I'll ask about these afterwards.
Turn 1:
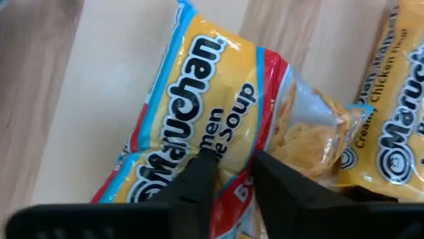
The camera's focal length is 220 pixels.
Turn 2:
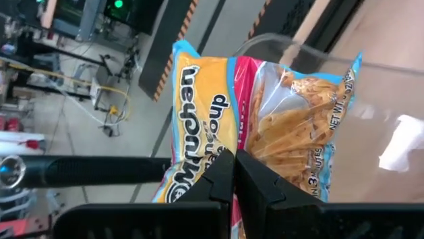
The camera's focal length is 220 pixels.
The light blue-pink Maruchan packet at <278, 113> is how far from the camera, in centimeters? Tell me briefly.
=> Around 11.6 centimeters.
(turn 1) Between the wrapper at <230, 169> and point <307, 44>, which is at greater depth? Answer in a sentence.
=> Point <307, 44>, it's more distant.
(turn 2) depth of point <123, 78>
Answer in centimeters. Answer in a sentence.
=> The camera is 230.7 centimeters from point <123, 78>.
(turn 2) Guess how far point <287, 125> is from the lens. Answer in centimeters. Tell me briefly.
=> Roughly 11.7 centimeters.
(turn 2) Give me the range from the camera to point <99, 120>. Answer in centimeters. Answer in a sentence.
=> I'd estimate 262.3 centimeters.
